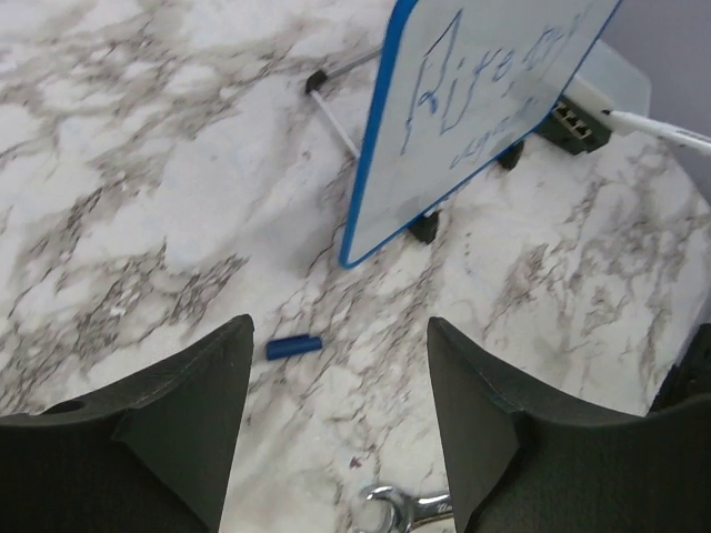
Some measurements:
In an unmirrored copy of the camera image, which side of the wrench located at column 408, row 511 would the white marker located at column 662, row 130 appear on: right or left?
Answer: Right.
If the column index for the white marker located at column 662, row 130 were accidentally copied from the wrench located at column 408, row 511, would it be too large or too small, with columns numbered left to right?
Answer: Too small.
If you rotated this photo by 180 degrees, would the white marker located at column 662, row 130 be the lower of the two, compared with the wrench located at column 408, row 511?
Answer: Yes.
